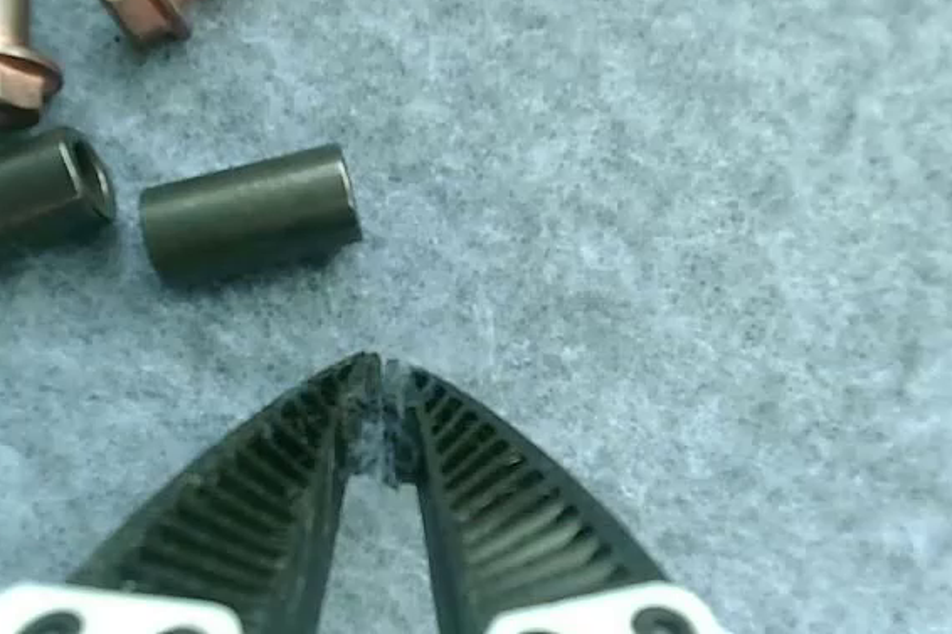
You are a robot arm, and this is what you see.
Prompt: Is the sleeve's width under 0.8 cm? (yes/no)
Response: no

Prompt: What would the sleeve measure tip to tip?
Response: 3.5 cm end to end.

Prompt: Depth reading at the sleeve?
Response: It's roughly 12.7 cm from the lens.

